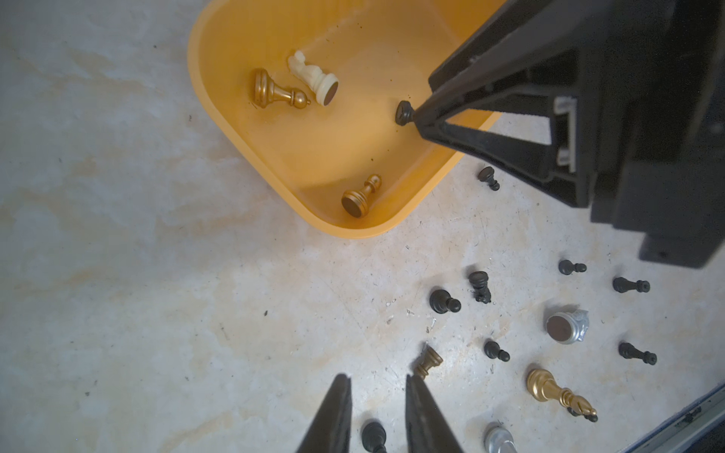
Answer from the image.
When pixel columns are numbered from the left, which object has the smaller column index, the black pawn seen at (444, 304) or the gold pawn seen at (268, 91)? the gold pawn
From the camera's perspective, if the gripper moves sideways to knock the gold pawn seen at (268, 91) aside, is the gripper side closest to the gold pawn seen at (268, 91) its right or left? left
